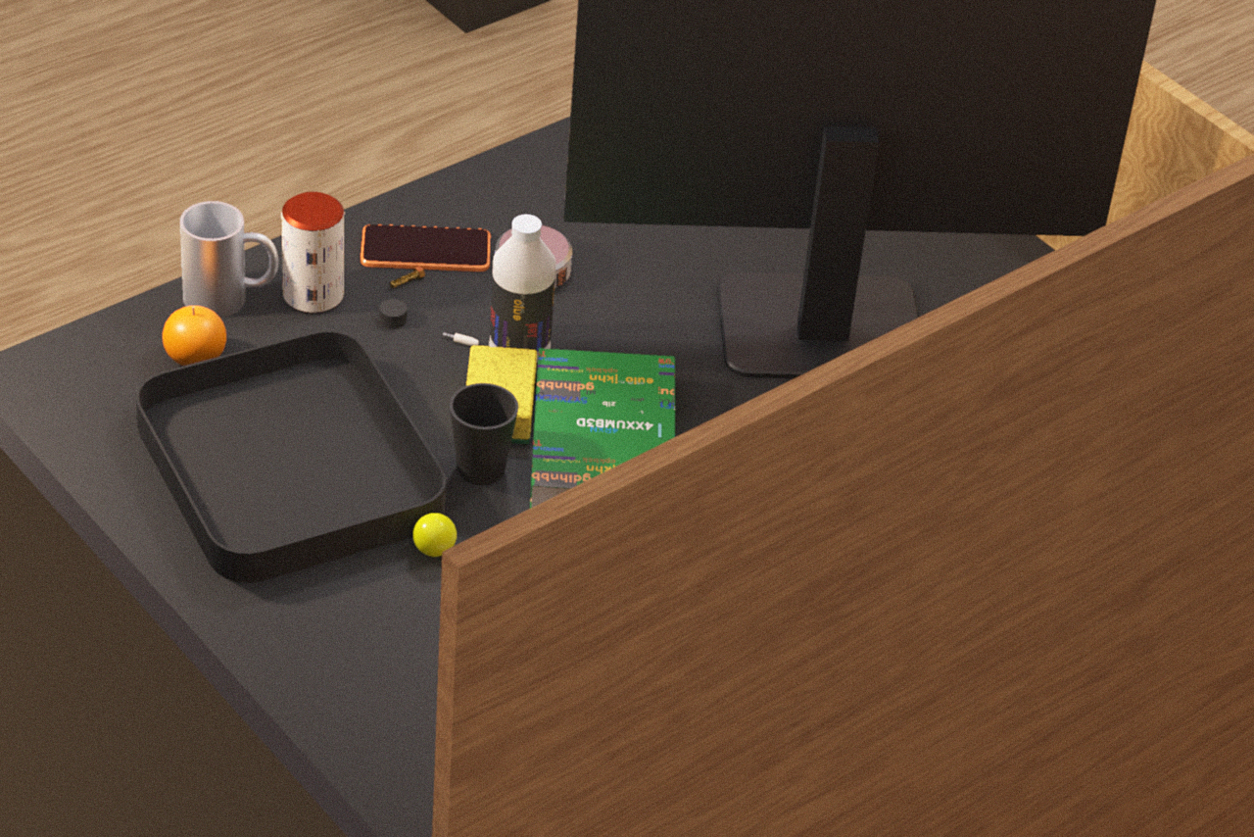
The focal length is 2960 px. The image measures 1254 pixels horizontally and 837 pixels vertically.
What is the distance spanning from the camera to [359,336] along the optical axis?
10.474ft

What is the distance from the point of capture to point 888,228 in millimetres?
3157

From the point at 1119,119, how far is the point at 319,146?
2.074m

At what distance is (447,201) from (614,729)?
113.4cm

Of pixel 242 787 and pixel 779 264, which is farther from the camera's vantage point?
pixel 779 264

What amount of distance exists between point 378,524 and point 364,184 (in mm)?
1939

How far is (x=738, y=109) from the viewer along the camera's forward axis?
304.3 centimetres

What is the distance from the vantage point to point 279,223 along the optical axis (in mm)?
4716

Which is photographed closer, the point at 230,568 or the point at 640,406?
the point at 230,568

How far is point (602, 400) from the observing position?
309.0cm

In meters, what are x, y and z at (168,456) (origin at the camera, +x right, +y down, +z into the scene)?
(-0.469, 0.039, 3.030)

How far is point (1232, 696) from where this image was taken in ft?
10.361

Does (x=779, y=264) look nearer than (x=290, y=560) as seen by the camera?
No

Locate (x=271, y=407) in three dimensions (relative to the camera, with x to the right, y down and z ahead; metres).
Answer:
(-0.372, -0.012, 3.095)

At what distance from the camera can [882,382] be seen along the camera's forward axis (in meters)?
2.332

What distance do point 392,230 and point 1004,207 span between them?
2.254 feet

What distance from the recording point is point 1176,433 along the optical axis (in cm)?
271.3
